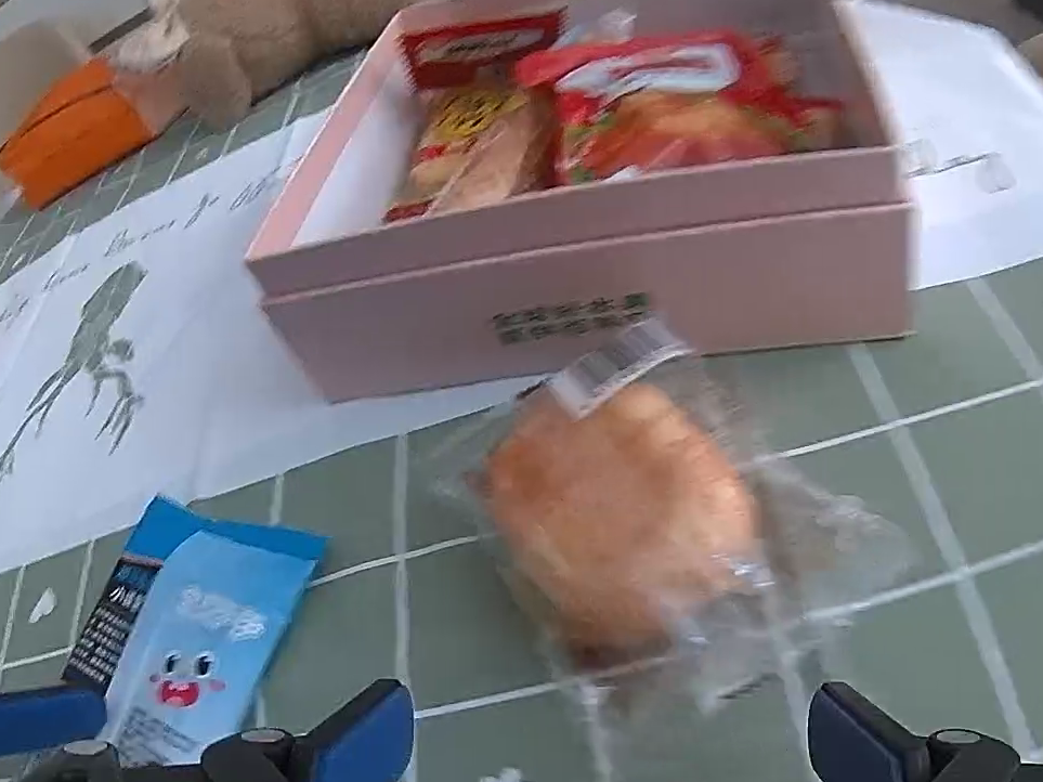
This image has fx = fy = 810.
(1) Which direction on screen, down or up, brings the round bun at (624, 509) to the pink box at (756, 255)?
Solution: up
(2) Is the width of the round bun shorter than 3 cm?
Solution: No.
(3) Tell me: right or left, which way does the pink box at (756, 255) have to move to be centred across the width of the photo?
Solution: left
